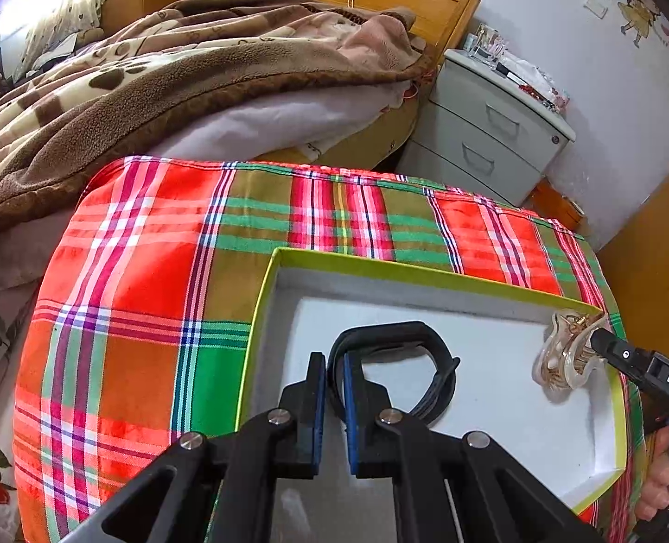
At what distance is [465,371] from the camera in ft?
0.48

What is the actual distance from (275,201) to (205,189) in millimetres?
49

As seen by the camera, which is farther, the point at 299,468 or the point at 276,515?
the point at 276,515

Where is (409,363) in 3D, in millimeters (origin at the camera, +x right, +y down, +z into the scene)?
(40, 49, 142)

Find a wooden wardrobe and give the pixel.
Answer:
(662, 255)

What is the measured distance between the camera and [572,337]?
0.451ft

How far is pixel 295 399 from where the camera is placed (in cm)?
8.4

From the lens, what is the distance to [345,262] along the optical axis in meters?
0.14

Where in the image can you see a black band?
[407, 333]

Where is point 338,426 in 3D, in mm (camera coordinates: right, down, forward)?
(2, 71, 117)

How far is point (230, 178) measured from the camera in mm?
182

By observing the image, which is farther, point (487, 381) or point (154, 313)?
point (487, 381)

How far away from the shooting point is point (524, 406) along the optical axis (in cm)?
14.0

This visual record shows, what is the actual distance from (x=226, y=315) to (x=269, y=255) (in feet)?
0.14

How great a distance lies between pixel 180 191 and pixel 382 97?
1.541 feet

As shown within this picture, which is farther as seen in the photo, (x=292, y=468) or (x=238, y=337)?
(x=238, y=337)

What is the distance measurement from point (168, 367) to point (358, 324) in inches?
3.93

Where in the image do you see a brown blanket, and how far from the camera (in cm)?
[151, 75], 22.6 cm

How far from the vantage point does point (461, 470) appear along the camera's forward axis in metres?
0.06

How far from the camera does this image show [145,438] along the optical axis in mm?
92

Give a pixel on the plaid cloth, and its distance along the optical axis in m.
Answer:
[151,292], 0.128 m
